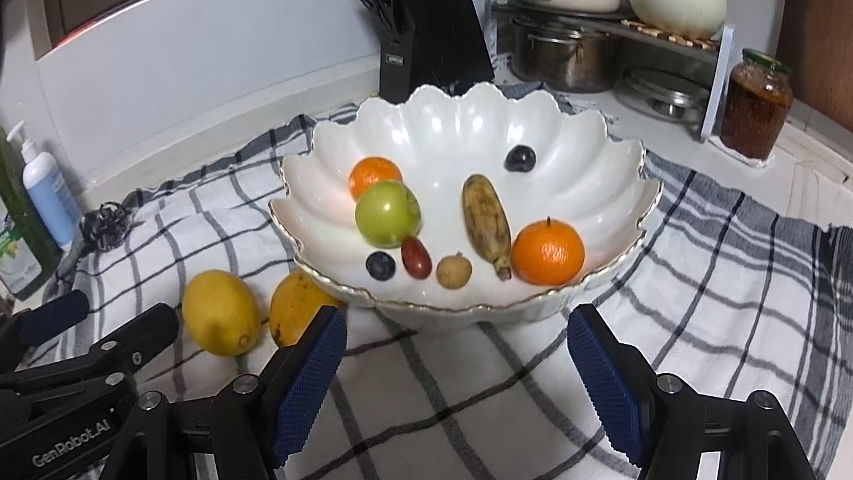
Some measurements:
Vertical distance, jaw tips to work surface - 9.1 cm
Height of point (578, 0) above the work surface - 15.2 cm
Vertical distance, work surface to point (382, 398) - 0.0 cm
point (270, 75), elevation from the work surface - 7.6 cm
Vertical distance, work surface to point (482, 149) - 1.8 cm
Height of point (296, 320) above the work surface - 3.4 cm
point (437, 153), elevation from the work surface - 1.7 cm
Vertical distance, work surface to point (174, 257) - 0.0 cm
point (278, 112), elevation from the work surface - 2.2 cm
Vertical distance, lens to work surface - 20.0 cm
